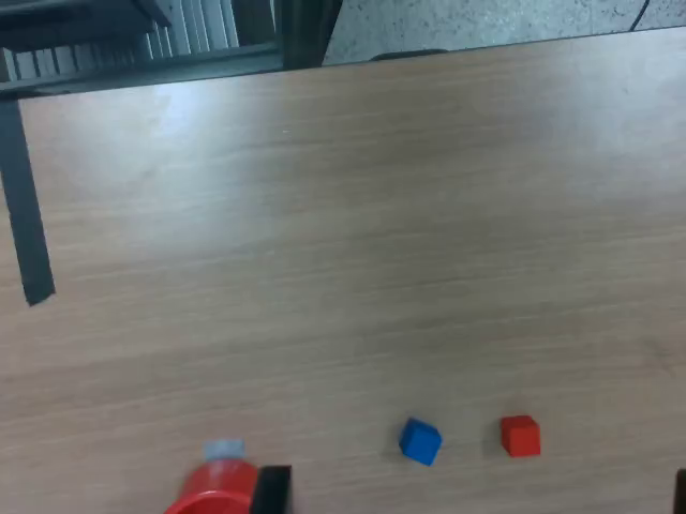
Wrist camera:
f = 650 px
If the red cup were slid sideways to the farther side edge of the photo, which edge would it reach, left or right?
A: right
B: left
A: right
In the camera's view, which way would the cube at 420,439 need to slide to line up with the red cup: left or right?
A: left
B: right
A: left
